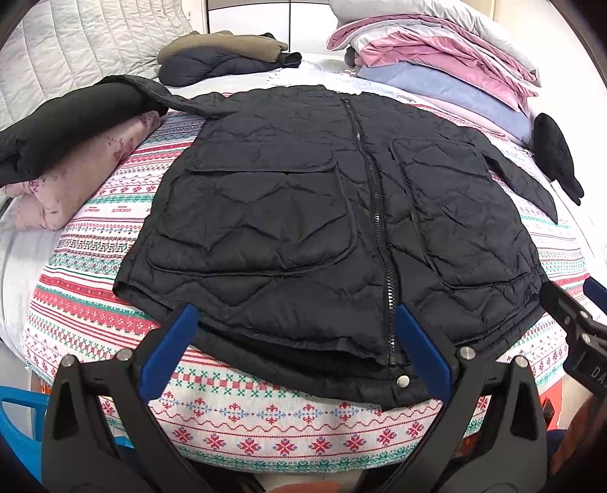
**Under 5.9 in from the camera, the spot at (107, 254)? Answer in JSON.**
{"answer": false}

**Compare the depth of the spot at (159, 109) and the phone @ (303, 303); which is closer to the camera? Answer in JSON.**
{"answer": null}

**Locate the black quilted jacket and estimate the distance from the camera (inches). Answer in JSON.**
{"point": [304, 212], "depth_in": 10}

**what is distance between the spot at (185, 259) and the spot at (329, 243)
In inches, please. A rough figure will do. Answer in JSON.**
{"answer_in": 6}

